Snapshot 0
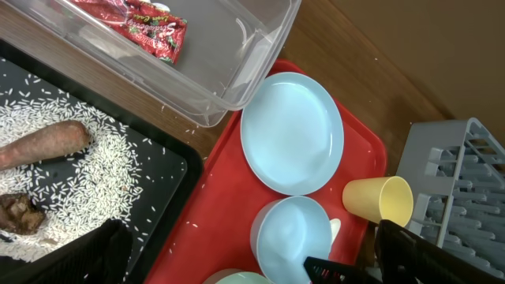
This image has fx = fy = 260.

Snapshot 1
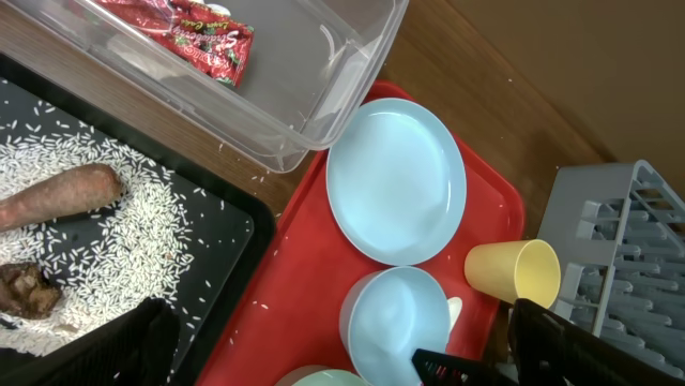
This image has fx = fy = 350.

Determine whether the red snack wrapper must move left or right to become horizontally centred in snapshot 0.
right

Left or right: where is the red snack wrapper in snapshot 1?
left

